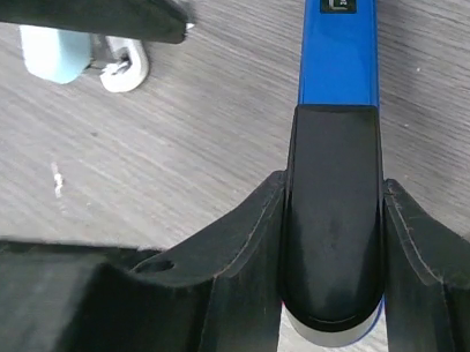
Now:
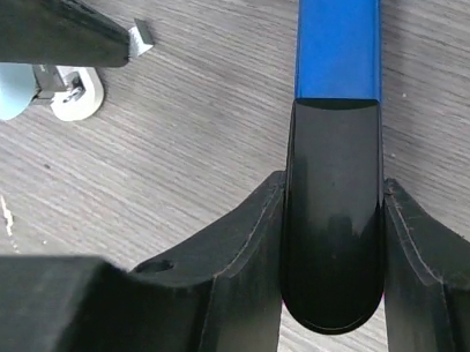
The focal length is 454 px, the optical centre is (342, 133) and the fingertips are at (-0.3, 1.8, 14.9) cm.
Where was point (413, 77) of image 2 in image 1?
[427, 53]
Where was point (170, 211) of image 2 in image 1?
[200, 176]
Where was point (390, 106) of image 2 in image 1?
[405, 80]
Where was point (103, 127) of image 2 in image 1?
[145, 99]
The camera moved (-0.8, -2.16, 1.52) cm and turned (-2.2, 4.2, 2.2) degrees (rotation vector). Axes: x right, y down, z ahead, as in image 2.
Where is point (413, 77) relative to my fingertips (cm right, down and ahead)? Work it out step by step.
Same point in image 1: (427, 53)
Lens distortion: small
Corrected for the turn = (427, 53) rotated by (2.2, -4.2, -2.2) degrees = (390, 33)
Disparity in y = 33 - 77 = -44 px
Pixels from centre = 33 - 133 = -100 px
Depth = (focal length * move down - pixels from centre * move ahead) / disparity = (454 * (-2.16) - (-100) * 1.52) / (-44) = (-980.64 - (-152)) / (-44) = -828.64 / (-44) = 18.8 cm
Right of the camera = (x - centre x) * depth / focal length = (413 - 342) * 18.8 / 454 = 2.9 cm
Down from the camera = (y - centre y) * depth / focal length = (77 - 133) * 18.8 / 454 = -2.3 cm
From the fingertips = (right, down, depth) - fingertips = (2.9, -2.3, 18.8) - (-0.3, 1.8, 14.9) = (3.2, -4.1, 3.9) cm
Between the fingers? no
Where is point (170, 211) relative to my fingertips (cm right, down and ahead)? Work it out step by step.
Same point in image 1: (200, 176)
Lens distortion: small
Corrected for the turn = (200, 176) rotated by (2.2, -4.2, -2.2) degrees = (165, 166)
Disparity in y = 166 - 211 = -45 px
Pixels from centre = 166 - 133 = 33 px
Depth = (focal length * move down - pixels from centre * move ahead) / disparity = (454 * (-2.16) - 33 * 1.52) / (-45) = (-980.64 - 50.16) / (-45) = -1030.8 / (-45) = 22.9 cm
Right of the camera = (x - centre x) * depth / focal length = (170 - 342) * 22.9 / 454 = -8.7 cm
Down from the camera = (y - centre y) * depth / focal length = (211 - 133) * 22.9 / 454 = 3.9 cm
From the fingertips = (right, down, depth) - fingertips = (-8.7, 3.9, 22.9) - (-0.3, 1.8, 14.9) = (-8.4, 2.1, 8.0) cm
Between the fingers? no
